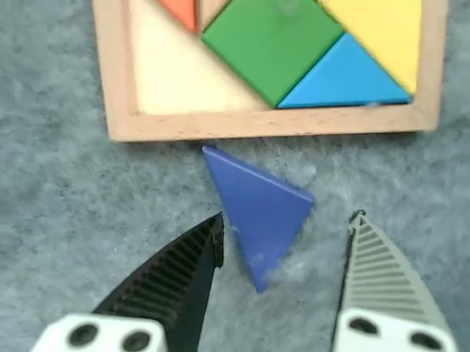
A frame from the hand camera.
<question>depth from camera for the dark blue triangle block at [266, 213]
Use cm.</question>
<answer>13.0 centimetres.</answer>
